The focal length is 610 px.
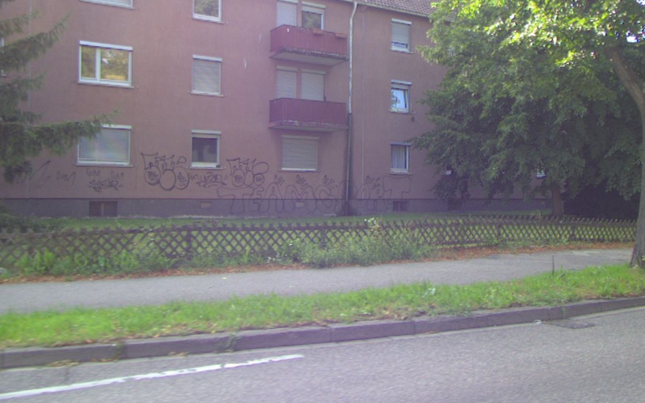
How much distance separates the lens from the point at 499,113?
2292 centimetres

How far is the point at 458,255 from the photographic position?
11738 mm

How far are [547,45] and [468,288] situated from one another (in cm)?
388

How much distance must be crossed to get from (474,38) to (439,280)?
4392mm

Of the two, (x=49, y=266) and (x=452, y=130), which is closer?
(x=49, y=266)

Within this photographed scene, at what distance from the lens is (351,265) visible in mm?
10167

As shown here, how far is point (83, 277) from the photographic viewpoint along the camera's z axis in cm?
852

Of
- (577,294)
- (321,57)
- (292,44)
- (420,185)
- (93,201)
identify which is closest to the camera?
(577,294)

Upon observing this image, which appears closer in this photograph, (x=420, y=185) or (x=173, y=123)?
(x=173, y=123)

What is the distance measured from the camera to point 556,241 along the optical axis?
14046 millimetres

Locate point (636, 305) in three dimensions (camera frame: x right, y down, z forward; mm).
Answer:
(4005, 1272, 8086)

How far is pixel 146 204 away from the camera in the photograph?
72.5 ft

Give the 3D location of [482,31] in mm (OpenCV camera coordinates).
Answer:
(2708, -2801, 10451)

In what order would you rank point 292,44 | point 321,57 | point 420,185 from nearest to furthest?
point 292,44, point 321,57, point 420,185

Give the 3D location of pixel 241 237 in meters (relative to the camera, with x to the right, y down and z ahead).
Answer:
(-1.68, 0.71, 12.50)

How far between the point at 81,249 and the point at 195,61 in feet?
49.4

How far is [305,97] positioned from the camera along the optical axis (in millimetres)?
24361

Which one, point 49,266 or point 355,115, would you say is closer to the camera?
point 49,266

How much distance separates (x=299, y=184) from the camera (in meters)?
25.7

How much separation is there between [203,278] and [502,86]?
221 inches

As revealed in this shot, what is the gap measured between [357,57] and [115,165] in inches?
463

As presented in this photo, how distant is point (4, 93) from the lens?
1192 cm

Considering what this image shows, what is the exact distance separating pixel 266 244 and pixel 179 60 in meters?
13.9
